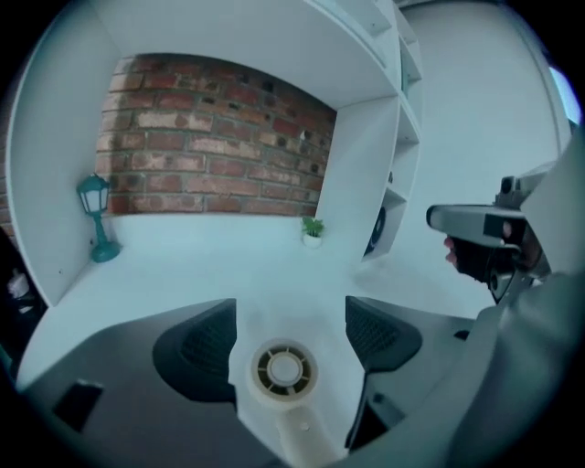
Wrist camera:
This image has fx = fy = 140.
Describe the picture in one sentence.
A gripper's two jaws are open over a white surface near a round, slotted pale object, with a teal lantern, a small potted plant, brickwork and white shelves behind, and another gripper-like device at the right.
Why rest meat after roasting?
So it keeps more of its juices
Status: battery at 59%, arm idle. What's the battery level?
The battery is at 59%.
Between the surface at x=245, y=219 and the surface at x=167, y=264, which is further from where the shot was taken?
The surface at x=245, y=219.
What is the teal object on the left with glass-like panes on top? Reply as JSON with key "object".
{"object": "miniature lamp post"}
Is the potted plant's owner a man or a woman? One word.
Unknown
